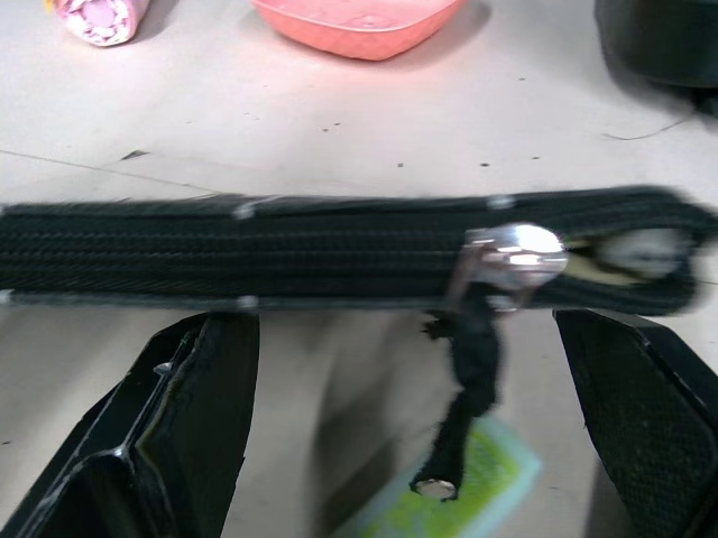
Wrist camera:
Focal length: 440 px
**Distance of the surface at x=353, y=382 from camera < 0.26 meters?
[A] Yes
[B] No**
A

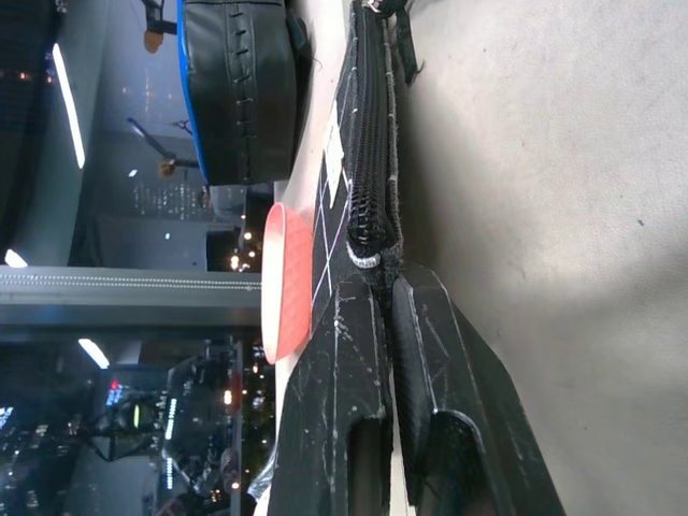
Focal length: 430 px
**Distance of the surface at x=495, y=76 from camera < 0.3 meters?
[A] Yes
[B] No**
A

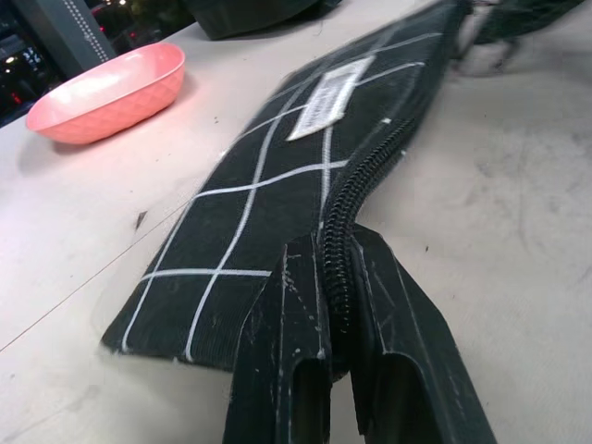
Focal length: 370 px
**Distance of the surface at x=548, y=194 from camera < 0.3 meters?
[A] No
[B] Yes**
B

